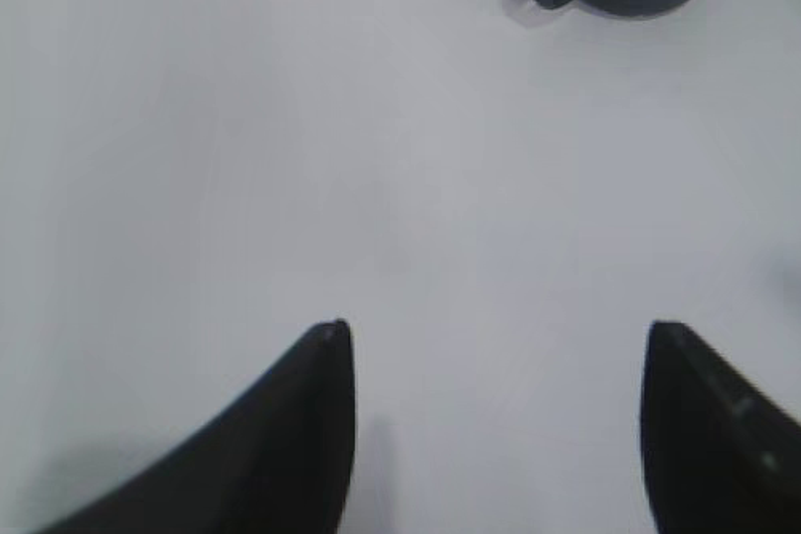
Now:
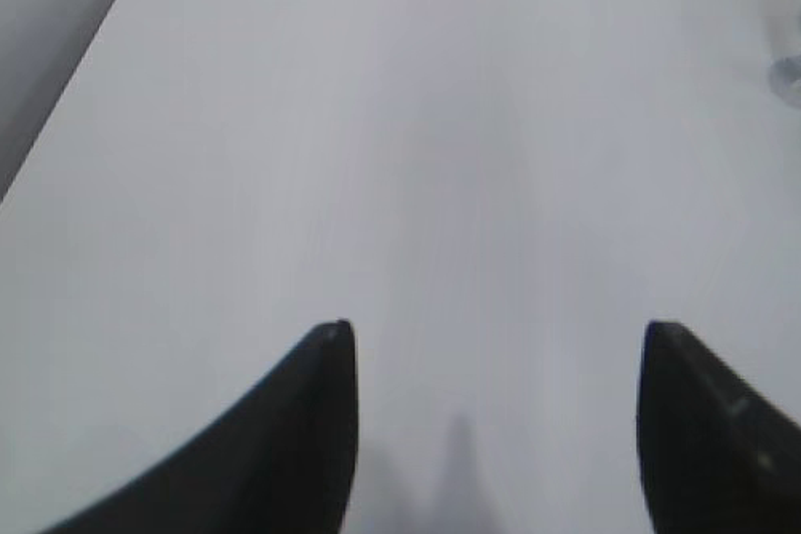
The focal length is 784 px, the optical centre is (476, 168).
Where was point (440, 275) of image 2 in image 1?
[226, 259]
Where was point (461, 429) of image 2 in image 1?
hidden
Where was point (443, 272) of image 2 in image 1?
[229, 255]
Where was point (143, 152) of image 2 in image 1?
out of view
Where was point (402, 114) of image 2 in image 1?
[148, 104]
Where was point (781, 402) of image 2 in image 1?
[558, 291]
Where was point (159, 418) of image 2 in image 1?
out of view
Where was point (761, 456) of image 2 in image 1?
on the gripper
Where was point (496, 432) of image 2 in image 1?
hidden
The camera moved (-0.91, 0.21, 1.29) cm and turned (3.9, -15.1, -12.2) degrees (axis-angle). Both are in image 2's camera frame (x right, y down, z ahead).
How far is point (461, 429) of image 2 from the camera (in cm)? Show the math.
Match in image 1: hidden, so can't triangulate
Depth by eye ~ 29.3 cm
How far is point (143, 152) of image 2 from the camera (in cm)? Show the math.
Match in image 1: out of view, so can't triangulate
Depth by eye ~ 40.1 cm
